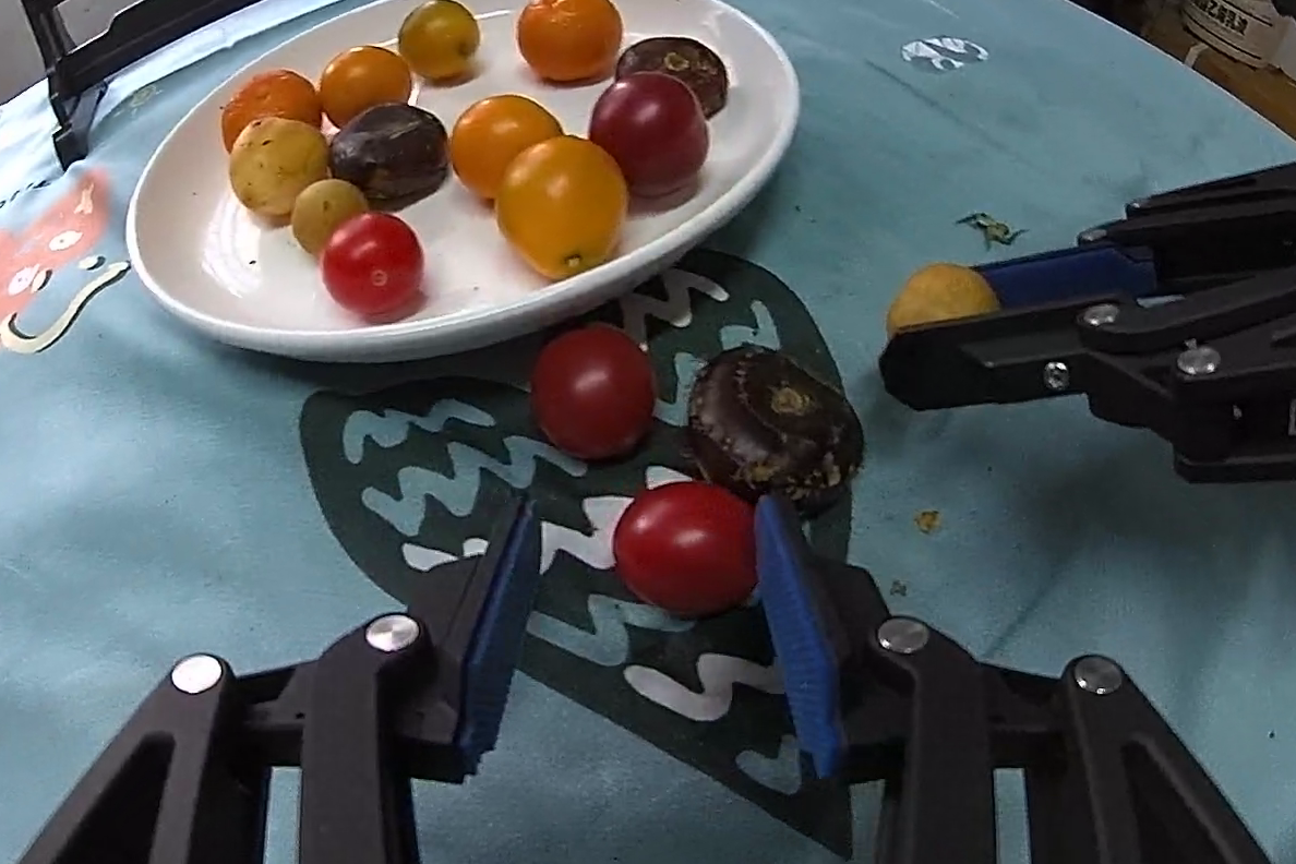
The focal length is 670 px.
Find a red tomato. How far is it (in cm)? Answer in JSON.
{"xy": [594, 393], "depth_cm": 15.0}
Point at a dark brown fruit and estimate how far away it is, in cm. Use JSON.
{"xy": [774, 431], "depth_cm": 14.0}
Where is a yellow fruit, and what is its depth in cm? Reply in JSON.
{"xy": [943, 297], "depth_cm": 13.4}
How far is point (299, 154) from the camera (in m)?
0.206
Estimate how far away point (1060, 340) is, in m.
0.104
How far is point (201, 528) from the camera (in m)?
0.145
